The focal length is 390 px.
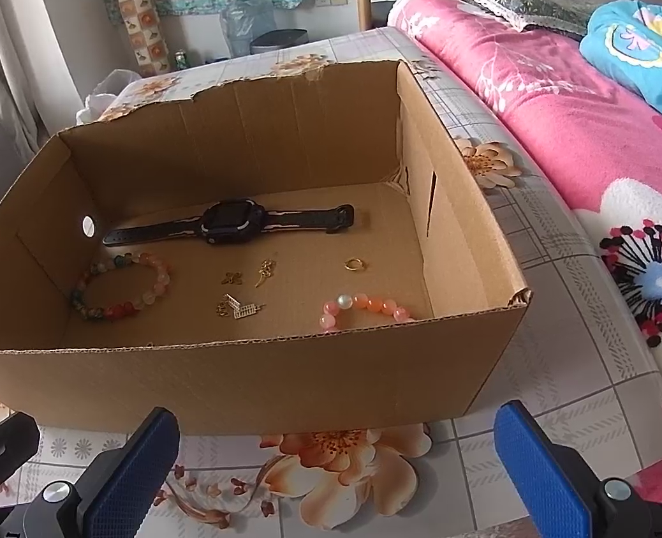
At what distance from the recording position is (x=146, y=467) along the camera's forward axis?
8.2 cm

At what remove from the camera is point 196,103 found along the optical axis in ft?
0.90

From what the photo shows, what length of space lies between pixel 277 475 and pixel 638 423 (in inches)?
8.30

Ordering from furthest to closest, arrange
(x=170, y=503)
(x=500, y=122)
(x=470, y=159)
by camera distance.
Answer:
(x=500, y=122) → (x=470, y=159) → (x=170, y=503)

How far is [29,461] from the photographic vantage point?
195 millimetres

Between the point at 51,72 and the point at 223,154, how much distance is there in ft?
5.87

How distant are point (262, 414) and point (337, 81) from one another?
233mm

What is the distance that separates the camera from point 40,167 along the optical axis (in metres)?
0.25

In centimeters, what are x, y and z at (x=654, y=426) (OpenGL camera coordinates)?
(18.9, -8.6, -15.5)

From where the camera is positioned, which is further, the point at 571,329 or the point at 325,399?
the point at 571,329

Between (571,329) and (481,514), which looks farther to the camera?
(571,329)

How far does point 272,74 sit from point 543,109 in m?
0.41

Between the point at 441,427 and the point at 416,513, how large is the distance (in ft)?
0.17

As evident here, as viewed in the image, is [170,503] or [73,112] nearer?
[170,503]

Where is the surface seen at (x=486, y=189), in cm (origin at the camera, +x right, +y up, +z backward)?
(13.0, 6.8, -30.6)

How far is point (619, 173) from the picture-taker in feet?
0.93

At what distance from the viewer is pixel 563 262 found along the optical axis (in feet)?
0.79

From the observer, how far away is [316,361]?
0.14 metres

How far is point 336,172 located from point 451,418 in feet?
0.72

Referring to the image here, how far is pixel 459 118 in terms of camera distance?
38.9 cm

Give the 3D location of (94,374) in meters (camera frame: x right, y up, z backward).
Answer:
(-0.103, -0.043, -0.143)

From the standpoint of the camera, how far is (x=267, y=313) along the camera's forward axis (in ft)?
0.85

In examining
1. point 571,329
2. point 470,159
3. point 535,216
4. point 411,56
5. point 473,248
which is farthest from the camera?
point 411,56
